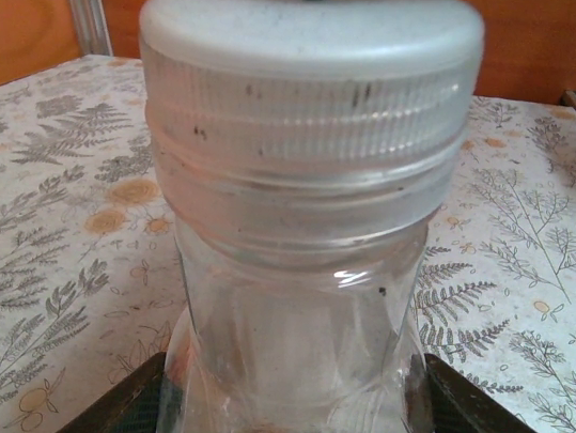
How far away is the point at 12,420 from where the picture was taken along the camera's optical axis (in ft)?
0.565

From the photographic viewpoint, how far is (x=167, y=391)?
0.280 feet

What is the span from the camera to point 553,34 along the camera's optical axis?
52.8cm

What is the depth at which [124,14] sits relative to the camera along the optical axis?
68.3 cm

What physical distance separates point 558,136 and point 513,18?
186 millimetres

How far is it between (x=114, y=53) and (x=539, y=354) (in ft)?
2.485

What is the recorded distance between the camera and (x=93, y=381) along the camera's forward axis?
18.9 centimetres

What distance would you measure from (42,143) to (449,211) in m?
0.374

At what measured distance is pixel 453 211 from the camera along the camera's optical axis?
316 mm

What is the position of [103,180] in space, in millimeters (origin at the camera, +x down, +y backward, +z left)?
(-30, -344, 153)

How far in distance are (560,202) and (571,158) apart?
9.6 centimetres

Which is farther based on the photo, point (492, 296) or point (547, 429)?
point (492, 296)

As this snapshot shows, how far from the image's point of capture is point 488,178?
0.360 meters

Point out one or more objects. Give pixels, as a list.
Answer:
- clear bottle (296, 329)
- white cap (312, 61)

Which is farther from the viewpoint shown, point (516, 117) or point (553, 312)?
point (516, 117)

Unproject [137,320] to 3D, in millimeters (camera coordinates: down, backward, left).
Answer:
(55, -220, 81)

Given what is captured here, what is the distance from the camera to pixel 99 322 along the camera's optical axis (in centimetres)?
21.8
